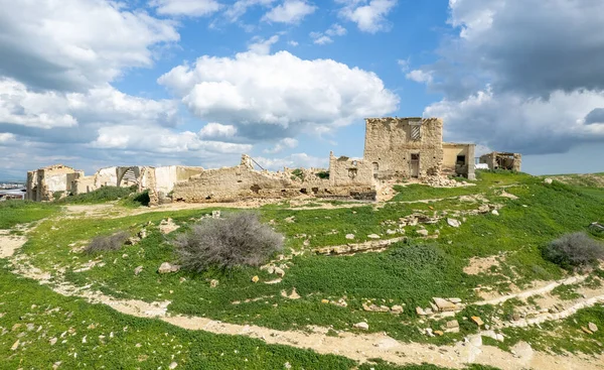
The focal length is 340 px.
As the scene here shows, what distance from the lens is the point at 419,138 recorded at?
25.8 m

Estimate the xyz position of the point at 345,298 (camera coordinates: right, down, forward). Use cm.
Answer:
(115, 300, 898)

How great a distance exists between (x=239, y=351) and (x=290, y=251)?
5035mm

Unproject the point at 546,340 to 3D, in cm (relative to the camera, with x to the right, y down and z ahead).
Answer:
(601, 382, 839)

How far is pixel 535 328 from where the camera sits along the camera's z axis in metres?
8.80

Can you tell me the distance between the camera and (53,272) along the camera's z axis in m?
10.3

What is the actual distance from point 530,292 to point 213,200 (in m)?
15.6

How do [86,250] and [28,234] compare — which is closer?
[86,250]

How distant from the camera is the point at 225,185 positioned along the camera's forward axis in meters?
19.9

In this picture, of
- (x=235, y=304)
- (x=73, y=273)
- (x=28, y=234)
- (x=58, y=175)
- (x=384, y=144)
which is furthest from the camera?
(x=58, y=175)

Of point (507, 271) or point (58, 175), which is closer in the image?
point (507, 271)

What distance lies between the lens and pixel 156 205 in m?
20.3

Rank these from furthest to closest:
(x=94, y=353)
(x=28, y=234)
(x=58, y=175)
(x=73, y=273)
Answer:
(x=58, y=175)
(x=28, y=234)
(x=73, y=273)
(x=94, y=353)

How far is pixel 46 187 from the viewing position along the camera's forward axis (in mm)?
31641

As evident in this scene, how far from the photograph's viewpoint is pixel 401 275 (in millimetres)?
10258

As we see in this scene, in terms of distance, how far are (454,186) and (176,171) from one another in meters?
20.0

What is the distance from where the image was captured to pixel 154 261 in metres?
10.9

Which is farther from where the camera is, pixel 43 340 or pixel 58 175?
pixel 58 175

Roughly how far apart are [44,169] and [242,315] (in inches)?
1308

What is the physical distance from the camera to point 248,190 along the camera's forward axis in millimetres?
19891

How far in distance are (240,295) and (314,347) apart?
2801 millimetres

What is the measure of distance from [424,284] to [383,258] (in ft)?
5.38

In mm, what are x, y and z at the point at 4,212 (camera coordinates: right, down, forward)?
(-16226, 1483, 18594)
